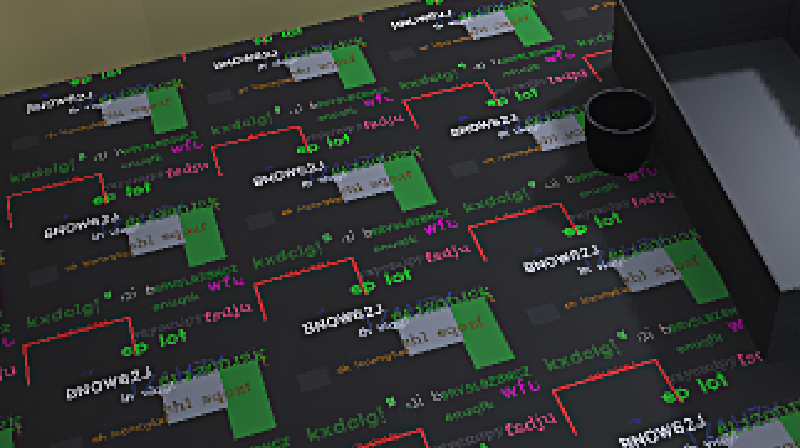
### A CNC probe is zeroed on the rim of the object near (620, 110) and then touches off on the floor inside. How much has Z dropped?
0.05m

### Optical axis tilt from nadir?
46 degrees

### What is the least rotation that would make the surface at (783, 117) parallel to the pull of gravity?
90 degrees

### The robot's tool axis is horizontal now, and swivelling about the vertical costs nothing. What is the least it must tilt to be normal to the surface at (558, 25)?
90 degrees

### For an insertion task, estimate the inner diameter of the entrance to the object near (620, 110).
0.05m

